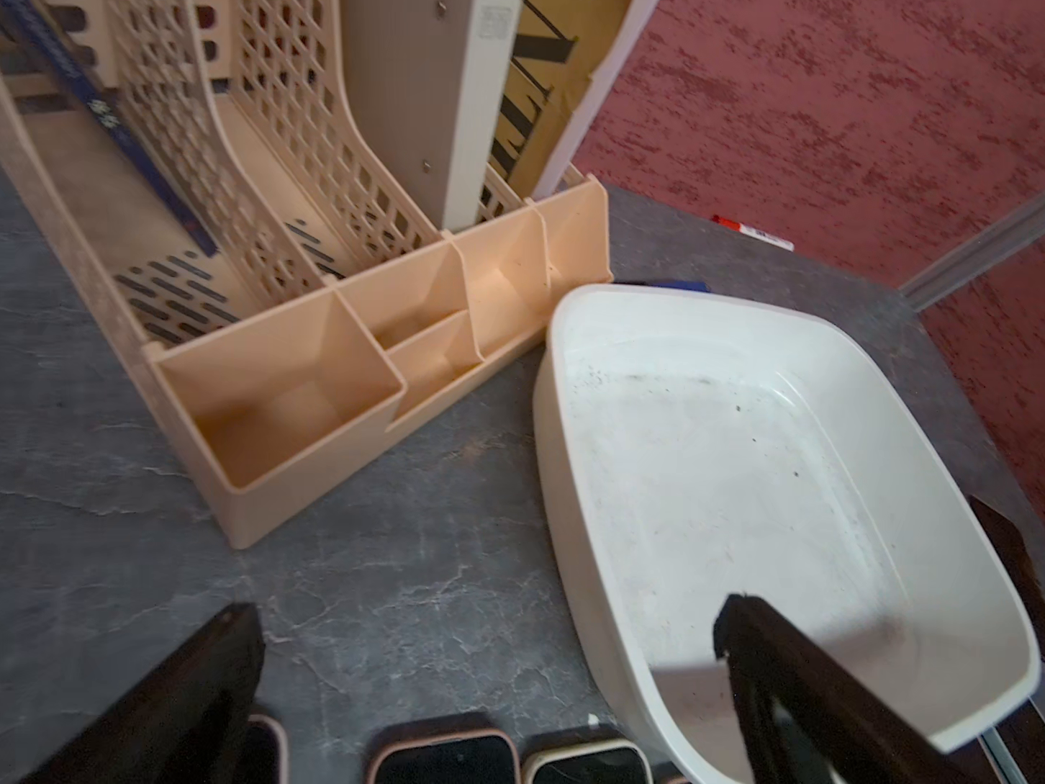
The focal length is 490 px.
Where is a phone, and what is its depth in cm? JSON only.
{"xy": [477, 755], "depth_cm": 23.6}
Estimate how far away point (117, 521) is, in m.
0.24
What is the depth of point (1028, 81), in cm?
53.4
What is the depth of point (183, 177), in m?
0.33
